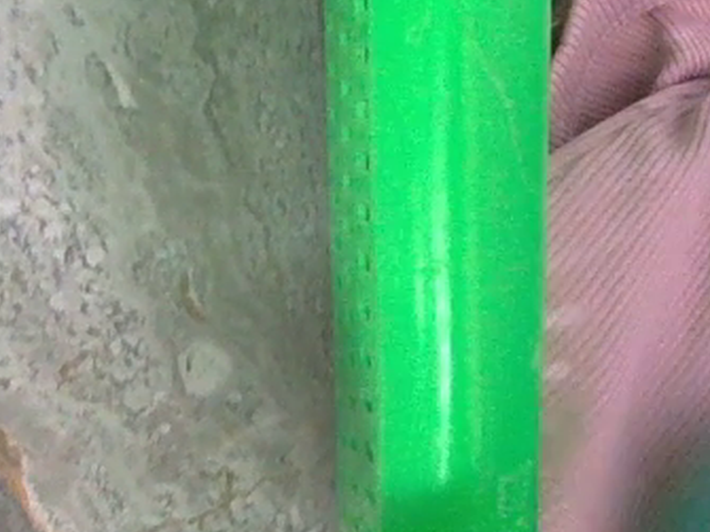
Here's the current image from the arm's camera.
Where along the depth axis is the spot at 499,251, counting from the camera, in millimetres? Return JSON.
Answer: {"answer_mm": 61}
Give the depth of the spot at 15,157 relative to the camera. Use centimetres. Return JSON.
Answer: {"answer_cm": 14.1}
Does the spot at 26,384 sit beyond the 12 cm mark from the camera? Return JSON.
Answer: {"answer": true}
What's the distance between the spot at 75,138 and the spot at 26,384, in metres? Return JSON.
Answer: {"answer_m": 0.043}
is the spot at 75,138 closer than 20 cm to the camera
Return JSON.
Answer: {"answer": true}
